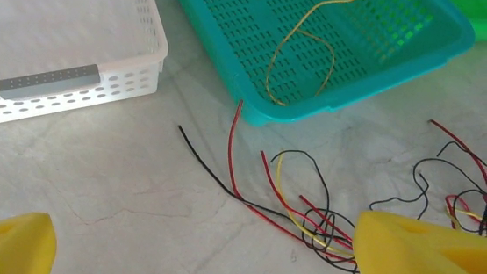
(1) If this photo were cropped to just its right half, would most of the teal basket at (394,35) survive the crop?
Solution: Yes
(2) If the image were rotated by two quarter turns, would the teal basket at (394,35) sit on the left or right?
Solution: Left
